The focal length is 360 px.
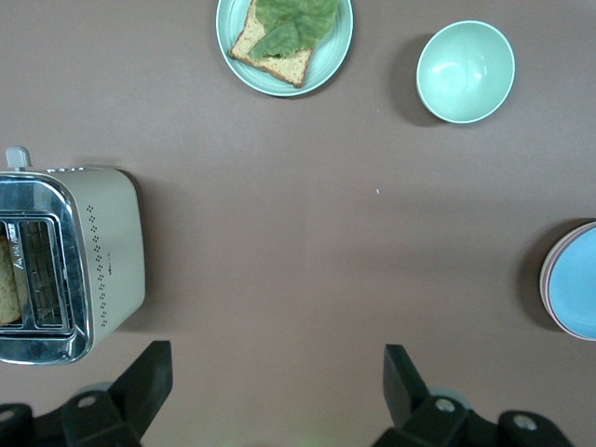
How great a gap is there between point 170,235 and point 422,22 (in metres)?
0.52

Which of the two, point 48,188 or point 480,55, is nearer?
point 48,188

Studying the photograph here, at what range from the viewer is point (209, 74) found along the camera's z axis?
0.56 meters

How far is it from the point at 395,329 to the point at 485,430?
0.55m

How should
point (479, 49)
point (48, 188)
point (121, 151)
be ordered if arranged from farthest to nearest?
point (121, 151) → point (479, 49) → point (48, 188)

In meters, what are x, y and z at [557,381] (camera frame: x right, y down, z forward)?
(0.457, 0.274, 0.638)

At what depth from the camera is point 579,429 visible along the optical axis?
0.65 metres

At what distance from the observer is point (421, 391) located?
0.12 metres

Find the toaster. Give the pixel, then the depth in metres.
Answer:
(70, 261), 0.443 metres

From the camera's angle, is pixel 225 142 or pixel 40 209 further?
pixel 225 142

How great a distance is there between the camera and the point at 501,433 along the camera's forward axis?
3.81 inches

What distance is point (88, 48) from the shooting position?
555 millimetres

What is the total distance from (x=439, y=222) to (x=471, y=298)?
148mm

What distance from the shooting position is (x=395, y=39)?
0.54m

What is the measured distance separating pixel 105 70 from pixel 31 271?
322 millimetres

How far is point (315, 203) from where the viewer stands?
592mm

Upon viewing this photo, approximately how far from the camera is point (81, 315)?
18.16 inches

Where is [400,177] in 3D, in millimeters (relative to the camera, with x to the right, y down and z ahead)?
(161, -81, 580)
